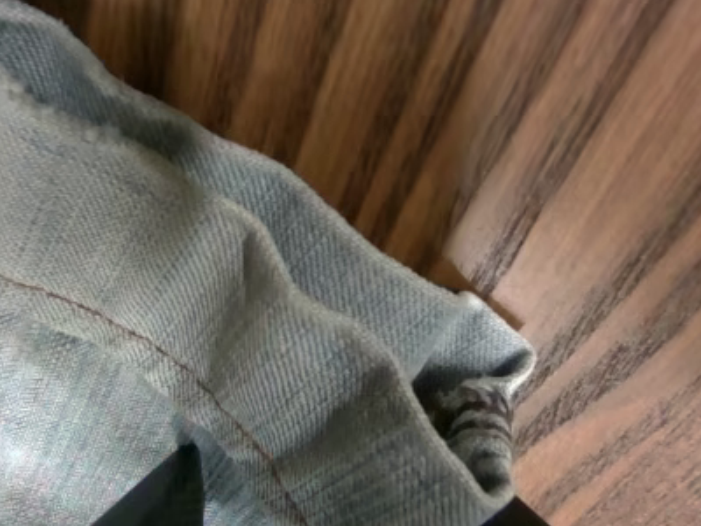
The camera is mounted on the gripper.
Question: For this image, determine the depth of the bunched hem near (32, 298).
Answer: Approximately 6.8 cm

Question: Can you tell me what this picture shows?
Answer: A piece of faded blue-grey denim lies crumpled on a brown wood-grain surface, with dark gripper tips at the bottom edge.

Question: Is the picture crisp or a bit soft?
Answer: A bit soft

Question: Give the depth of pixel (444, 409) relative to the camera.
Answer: Approximately 8.0 cm

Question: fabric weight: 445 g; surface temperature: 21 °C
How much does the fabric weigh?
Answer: 445 g

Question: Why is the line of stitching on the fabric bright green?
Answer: It isn't green; it's reddish-brown.

